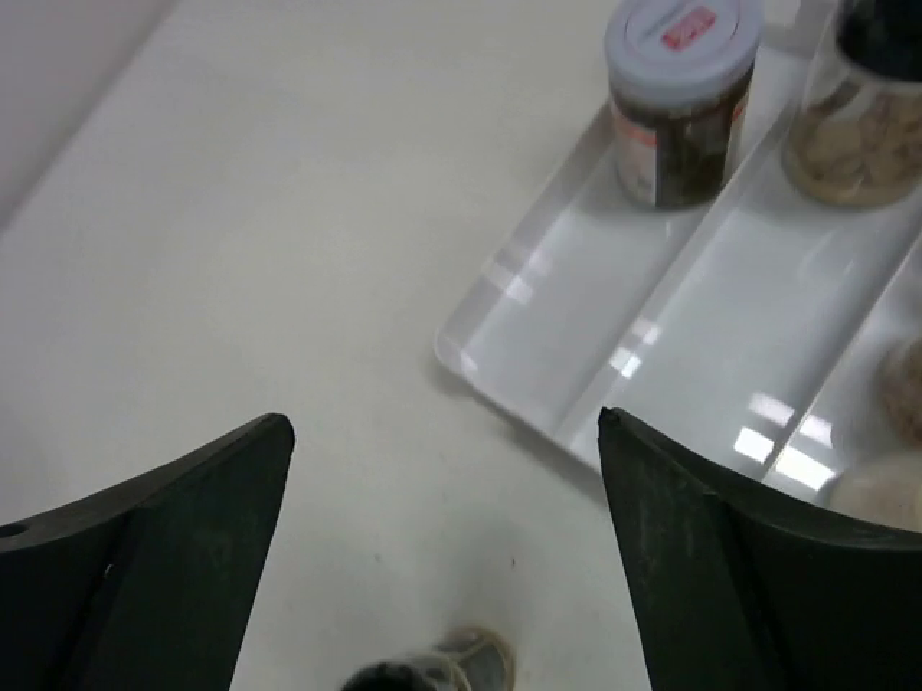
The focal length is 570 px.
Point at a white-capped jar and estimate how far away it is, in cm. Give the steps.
Location: (680, 56)
Edges: (612, 104), (745, 104)
Size in the image = 745 − 612 = 133 px
Real size ≈ 5.6 cm
Depth = focal length × real size / size in the image = 570 × 5.6 / 133 = 24.0 cm
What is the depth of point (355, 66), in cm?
42.3
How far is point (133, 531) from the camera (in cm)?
8.0
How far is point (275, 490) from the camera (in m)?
0.139
